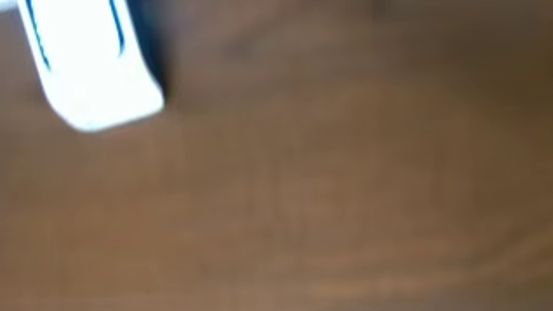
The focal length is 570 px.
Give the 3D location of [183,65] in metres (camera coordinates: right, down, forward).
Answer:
(-0.087, -0.085, 0.550)

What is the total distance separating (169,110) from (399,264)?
0.832 feet

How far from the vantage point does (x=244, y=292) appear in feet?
1.55

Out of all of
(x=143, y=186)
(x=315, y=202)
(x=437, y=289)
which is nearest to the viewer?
(x=437, y=289)

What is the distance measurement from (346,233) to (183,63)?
22.7 cm

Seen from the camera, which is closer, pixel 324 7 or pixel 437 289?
pixel 437 289

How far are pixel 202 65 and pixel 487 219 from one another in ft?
0.96

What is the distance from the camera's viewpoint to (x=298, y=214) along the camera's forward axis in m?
0.48

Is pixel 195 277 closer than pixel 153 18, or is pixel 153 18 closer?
pixel 195 277

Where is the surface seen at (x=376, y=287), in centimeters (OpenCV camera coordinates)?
(8.2, 10.8, 45.0)

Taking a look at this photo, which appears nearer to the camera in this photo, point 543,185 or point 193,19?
point 543,185

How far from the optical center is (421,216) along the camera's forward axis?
1.508ft

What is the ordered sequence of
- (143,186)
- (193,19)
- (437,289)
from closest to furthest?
(437,289), (143,186), (193,19)

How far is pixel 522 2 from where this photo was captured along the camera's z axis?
19.59 inches

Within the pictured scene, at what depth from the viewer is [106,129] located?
54.6 centimetres

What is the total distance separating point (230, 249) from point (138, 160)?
12.4cm

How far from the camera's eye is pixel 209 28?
0.56m

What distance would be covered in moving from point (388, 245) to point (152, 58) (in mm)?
288

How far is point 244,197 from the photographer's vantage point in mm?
497

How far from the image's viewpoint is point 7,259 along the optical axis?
1.728ft

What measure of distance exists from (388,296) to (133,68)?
280 mm

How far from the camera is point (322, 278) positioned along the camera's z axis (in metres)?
0.46

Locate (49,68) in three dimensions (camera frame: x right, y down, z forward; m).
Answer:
(-0.188, -0.071, 0.488)
